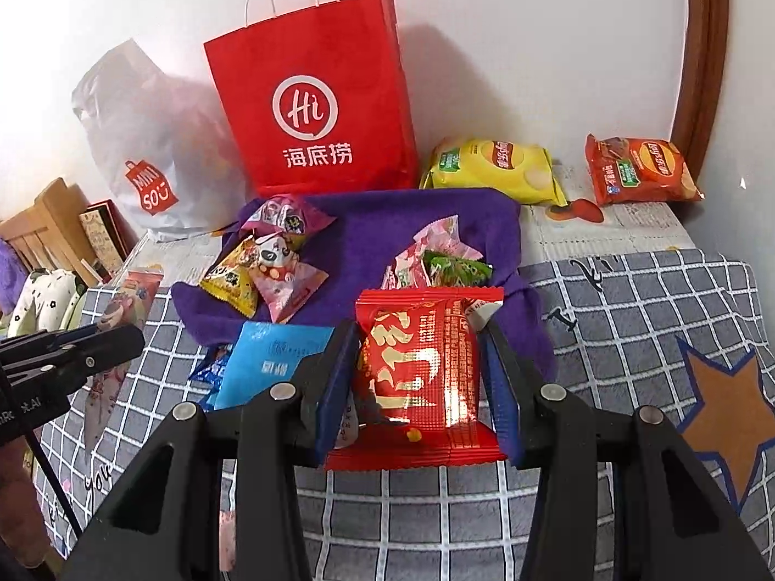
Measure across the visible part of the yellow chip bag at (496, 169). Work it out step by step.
Real span: about 17.2 cm
Edges: (430, 159), (557, 179)
Span in the image = sqrt((557 - 430)^2 + (179 - 159)^2) = 129 px
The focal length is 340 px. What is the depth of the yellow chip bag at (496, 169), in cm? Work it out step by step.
Distance from the camera = focal length * real span / span in the image = 340 * 17.2 / 129 = 45.3 cm
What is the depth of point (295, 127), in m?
0.376
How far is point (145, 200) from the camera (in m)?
0.394
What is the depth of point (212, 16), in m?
0.362
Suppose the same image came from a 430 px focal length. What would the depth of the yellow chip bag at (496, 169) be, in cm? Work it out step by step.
Distance from the camera = focal length * real span / span in the image = 430 * 17.2 / 129 = 57.3 cm
